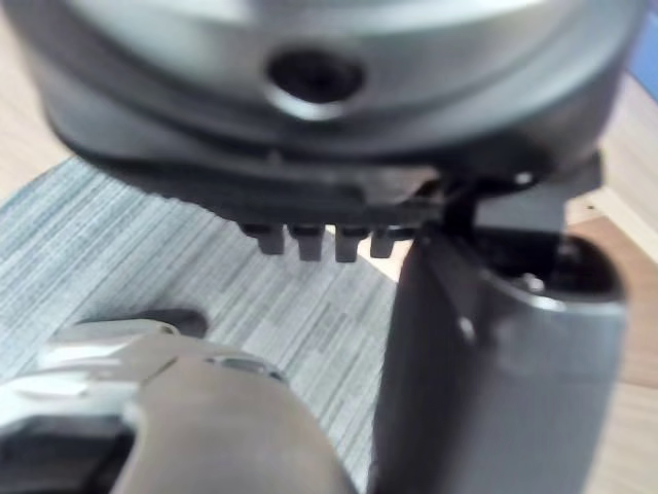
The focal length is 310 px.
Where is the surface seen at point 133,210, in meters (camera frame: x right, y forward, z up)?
(-0.363, 0.530, 0.099)

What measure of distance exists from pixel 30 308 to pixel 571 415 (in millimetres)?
678

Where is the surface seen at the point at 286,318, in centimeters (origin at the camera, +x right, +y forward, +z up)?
(-10.7, 58.5, -9.9)

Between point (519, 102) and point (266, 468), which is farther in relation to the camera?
point (266, 468)

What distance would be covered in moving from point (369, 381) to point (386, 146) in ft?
2.062

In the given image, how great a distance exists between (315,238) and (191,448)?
0.255 ft

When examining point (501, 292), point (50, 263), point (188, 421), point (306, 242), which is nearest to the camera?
point (501, 292)

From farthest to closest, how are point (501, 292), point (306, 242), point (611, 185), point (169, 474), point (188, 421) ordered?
point (611, 185)
point (306, 242)
point (188, 421)
point (169, 474)
point (501, 292)

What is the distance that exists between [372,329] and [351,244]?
21.37 inches

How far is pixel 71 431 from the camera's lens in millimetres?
83

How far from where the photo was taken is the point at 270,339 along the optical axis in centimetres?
57.3

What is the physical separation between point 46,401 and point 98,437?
31mm

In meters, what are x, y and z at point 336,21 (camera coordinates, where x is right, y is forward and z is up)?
(-0.001, 0.041, 0.033)

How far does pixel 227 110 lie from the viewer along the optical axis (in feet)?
0.153

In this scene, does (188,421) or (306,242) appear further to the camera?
(306,242)

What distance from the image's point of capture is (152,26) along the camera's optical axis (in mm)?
40

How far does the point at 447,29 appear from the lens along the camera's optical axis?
0.041m

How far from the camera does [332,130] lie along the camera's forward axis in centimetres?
4.8

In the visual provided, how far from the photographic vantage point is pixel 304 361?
0.588 meters

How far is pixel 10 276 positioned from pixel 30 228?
3.12 inches

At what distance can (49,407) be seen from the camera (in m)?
0.092

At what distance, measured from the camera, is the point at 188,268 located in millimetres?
545

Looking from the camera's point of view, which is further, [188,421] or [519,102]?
[188,421]
